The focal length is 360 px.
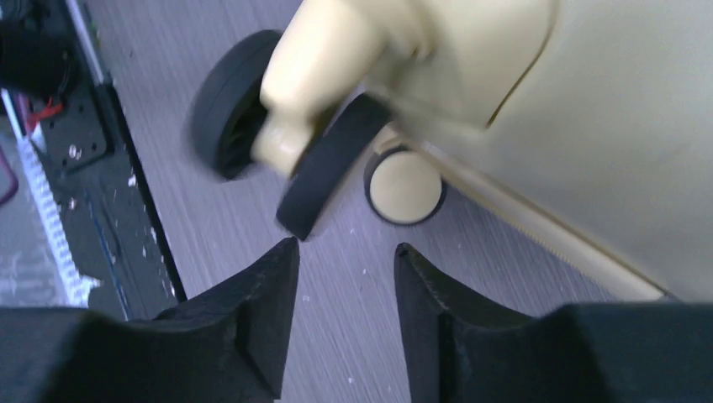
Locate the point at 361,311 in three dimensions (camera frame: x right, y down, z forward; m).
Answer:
(0.008, 0.087, 0.301)

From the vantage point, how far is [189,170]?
0.33m

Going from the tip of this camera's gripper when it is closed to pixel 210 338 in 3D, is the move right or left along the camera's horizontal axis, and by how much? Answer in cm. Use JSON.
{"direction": "left", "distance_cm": 2.0}

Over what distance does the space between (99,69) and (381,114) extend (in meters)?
0.36

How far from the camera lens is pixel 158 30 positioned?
33.4 cm

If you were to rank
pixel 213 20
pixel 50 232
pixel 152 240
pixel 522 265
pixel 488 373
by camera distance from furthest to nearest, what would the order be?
pixel 50 232 > pixel 152 240 > pixel 213 20 > pixel 522 265 > pixel 488 373

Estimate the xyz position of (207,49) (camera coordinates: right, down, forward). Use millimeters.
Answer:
(-129, -140, 323)

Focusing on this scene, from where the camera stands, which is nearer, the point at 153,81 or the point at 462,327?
the point at 462,327

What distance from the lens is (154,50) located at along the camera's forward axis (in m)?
0.34

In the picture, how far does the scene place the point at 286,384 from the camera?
0.32 meters

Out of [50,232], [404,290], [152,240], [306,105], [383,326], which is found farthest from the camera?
[50,232]

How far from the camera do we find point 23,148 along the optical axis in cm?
37.7

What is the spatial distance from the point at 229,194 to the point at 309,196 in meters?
0.24

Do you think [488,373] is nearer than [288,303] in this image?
Yes

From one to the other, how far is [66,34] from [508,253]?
0.45 metres

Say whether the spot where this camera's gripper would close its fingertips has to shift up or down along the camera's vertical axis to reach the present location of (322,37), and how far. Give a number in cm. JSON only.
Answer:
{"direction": "up", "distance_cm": 6.1}

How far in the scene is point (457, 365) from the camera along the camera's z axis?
0.207ft

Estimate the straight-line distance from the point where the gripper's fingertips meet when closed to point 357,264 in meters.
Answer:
0.15

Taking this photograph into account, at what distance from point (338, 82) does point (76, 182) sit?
1.250 feet

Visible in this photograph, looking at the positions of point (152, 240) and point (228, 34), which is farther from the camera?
point (152, 240)

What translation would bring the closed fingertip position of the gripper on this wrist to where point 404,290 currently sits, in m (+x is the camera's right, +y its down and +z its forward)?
(0.021, 0.010, -0.026)

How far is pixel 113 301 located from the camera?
359mm

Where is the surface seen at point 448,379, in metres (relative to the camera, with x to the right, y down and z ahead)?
(0.018, 0.033, 0.069)

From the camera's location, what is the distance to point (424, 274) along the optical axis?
0.342 ft

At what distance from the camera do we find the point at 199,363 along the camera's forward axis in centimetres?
5.4

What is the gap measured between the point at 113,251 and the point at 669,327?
42.1 cm

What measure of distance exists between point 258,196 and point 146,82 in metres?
0.16
